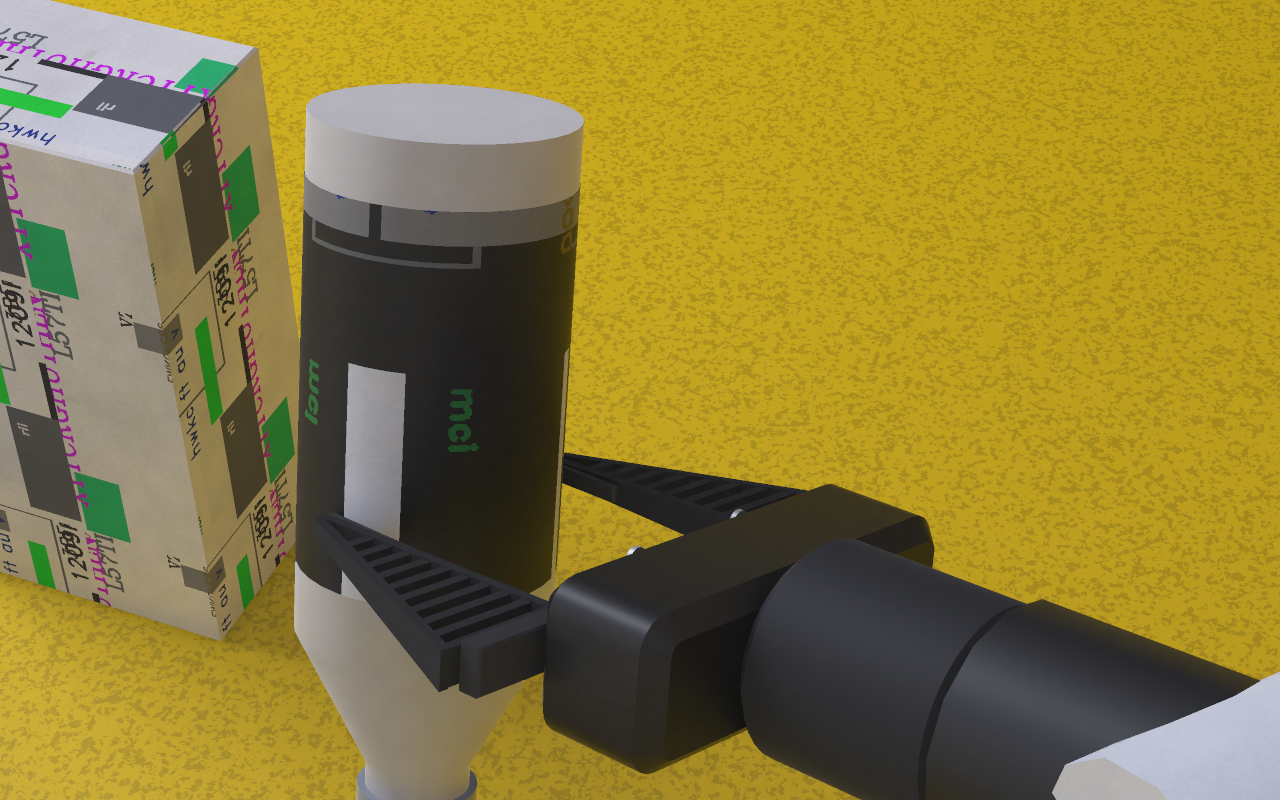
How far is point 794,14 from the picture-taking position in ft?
3.229

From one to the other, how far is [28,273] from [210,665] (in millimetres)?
135

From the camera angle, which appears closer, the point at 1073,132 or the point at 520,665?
the point at 520,665

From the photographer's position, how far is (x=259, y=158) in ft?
2.202

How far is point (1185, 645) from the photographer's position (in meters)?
0.717

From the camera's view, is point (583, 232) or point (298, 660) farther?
point (583, 232)

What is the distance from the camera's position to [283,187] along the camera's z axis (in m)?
0.899

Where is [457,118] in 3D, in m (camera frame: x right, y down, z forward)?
(-0.041, -0.063, 0.545)

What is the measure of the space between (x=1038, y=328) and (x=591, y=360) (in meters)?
0.154

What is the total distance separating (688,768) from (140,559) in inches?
6.81

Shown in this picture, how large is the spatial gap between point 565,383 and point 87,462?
0.633 feet

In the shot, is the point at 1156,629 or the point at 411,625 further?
the point at 1156,629

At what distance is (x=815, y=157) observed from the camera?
908 mm

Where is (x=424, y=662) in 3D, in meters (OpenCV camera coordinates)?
(-0.044, 0.053, 0.491)

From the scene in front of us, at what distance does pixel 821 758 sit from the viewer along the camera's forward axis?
481 millimetres

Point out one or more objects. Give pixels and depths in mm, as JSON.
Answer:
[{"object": "bottle", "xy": [430, 385], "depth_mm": 538}]

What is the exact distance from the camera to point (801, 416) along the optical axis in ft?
2.615

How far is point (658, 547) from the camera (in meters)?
0.507
